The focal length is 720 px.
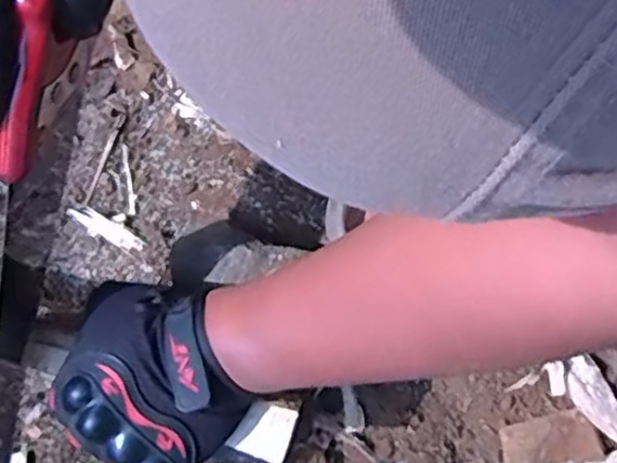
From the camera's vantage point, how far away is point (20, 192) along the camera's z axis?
0.537 m

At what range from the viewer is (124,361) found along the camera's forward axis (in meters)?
0.417

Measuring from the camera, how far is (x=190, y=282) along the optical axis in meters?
0.488

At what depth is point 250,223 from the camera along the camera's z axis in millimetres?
546

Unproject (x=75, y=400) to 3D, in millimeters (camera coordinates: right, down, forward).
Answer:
(-132, 92, 421)

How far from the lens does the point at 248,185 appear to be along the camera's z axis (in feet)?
1.784

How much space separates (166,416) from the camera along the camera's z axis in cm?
41.6

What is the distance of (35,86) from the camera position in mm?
327

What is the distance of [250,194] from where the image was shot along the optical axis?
21.42 inches

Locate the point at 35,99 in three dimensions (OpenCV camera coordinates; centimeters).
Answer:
(-12.9, -6.3, 33.1)

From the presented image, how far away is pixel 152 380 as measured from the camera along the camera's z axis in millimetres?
412
